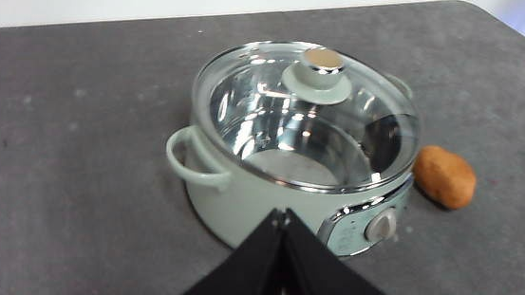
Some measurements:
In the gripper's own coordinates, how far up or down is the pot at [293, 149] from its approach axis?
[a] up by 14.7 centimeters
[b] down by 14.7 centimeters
b
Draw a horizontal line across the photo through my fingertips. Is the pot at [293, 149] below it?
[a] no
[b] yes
a
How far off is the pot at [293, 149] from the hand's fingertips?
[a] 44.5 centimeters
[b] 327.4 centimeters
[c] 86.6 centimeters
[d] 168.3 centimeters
a
